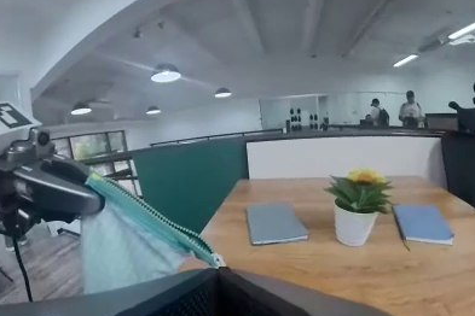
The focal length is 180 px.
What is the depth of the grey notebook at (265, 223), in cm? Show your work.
Actual size ≈ 14.2 cm
Edge pixels: (249, 225), (297, 220)
Size in the image = sqrt((297 - 249)^2 + (225 - 220)^2) = 48 px
Depth = focal length * actual size / size in the image = 180 * 14.2 / 48 = 53.2 cm
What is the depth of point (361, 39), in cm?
313.7
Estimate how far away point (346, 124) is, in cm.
467.1
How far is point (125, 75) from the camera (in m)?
3.683
